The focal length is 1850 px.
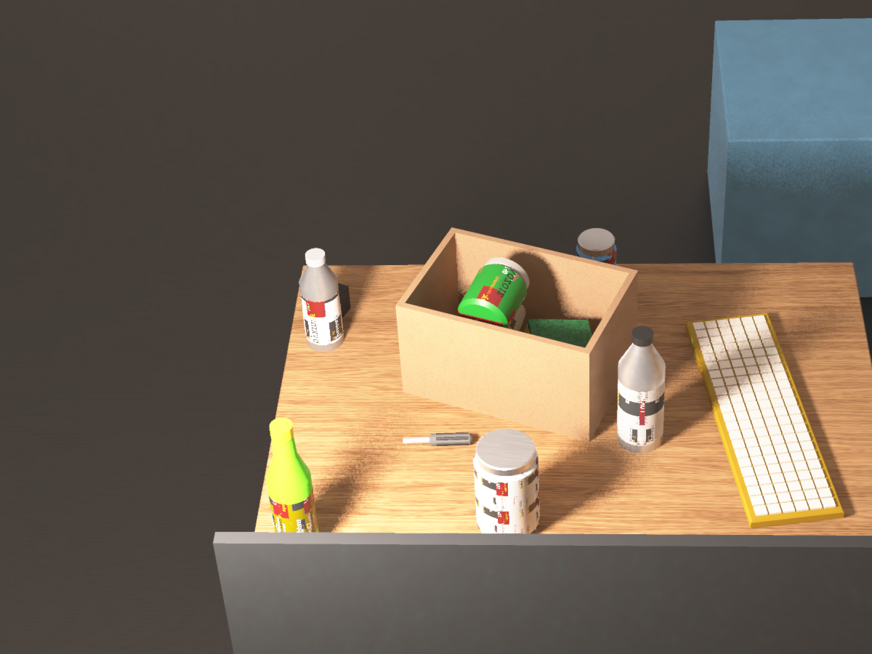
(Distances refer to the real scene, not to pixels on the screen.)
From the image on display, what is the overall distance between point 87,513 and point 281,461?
1.331 metres

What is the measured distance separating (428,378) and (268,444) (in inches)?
43.10

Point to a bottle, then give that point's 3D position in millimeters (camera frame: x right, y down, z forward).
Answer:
[320,304], at (-175, -35, 2820)

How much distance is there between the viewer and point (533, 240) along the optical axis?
4.262 metres

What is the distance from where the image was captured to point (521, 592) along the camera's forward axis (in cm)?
238.0

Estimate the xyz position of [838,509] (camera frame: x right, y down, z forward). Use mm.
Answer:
(554, 250, 2550)

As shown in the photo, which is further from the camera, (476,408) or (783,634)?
(476,408)

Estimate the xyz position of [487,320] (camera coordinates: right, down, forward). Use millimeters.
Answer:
(74, -10, 2673)

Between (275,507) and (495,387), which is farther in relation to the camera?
(495,387)

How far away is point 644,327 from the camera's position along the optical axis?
101.54 inches

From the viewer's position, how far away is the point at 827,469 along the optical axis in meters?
2.612

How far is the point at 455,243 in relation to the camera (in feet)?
9.290

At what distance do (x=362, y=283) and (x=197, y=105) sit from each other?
6.245 feet

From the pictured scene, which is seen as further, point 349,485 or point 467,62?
point 467,62

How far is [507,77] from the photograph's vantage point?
4798 mm

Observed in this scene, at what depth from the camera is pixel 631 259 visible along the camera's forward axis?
4.190m

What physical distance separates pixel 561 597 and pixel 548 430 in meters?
0.389

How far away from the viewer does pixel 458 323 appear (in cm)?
265.9
